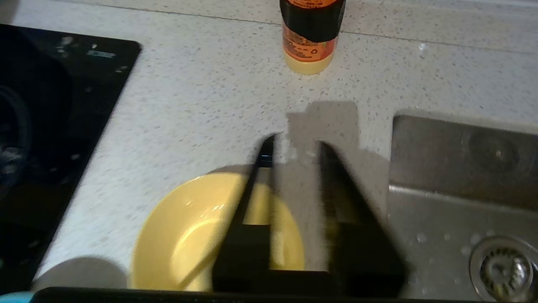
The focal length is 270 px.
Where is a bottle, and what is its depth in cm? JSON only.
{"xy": [311, 16], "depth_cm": 21.8}
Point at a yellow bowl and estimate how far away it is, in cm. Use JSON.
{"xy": [185, 225], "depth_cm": 22.3}
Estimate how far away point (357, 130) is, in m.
0.253
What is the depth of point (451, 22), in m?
0.296
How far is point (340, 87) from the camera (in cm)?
27.4
